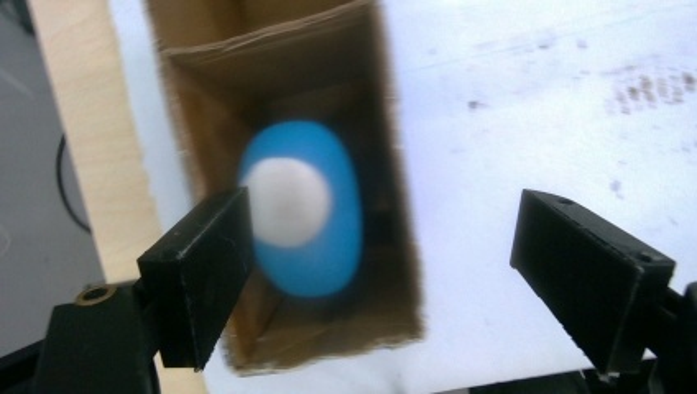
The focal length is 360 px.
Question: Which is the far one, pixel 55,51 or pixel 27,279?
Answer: Pixel 27,279

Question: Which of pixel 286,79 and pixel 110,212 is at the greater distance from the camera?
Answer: Pixel 110,212

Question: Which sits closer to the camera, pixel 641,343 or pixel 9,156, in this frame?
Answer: Pixel 641,343

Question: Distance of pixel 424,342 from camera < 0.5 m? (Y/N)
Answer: Y

